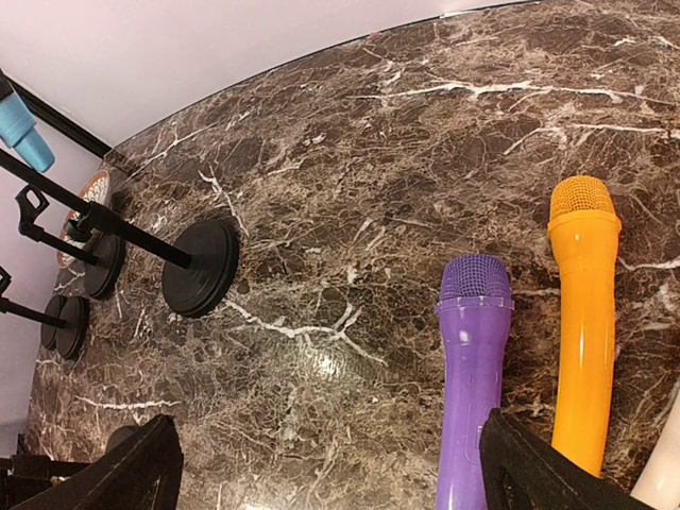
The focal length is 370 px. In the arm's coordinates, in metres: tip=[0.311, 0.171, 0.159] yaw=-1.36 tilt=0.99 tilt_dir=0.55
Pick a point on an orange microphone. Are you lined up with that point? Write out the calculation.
Orange microphone: pixel (584, 227)
Going straight down, the gripper lands at: (439, 425)
Offset right in the image: about 0.110 m
Offset up in the image: about 0.095 m
Image right, in the arm's axes = (cos(yaw), sin(yaw)) = (cos(-1.36), sin(-1.36)) = (0.209, -0.978)
Image up, in the arm's axes = (-sin(yaw), cos(yaw)) = (0.978, 0.209)
Move = offset right * image right + offset up * image up = 0.110 * (0.209, -0.978) + 0.095 * (0.978, 0.209) = (0.116, -0.088) m
Goal = tip + move = (0.311, 0.171) + (0.116, -0.088) = (0.427, 0.083) m
Distance to move = sqrt(0.116^2 + (-0.088)^2) = 0.146 m
Lined up (within 0.02 m)? 0.146 >= 0.02, so no
